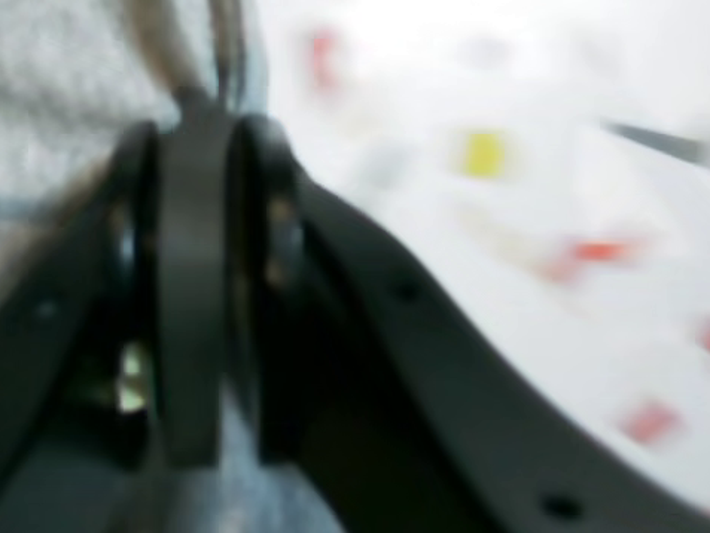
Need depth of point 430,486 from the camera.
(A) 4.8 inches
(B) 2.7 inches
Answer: B
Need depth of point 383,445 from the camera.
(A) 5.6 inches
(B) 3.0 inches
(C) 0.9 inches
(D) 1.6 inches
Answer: B
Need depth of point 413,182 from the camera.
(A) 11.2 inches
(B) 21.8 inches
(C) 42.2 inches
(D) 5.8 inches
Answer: D
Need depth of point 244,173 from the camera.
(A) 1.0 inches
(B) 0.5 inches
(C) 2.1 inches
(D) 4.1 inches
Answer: D
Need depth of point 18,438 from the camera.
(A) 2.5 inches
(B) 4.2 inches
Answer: A
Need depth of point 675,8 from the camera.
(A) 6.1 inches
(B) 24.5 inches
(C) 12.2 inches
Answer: A
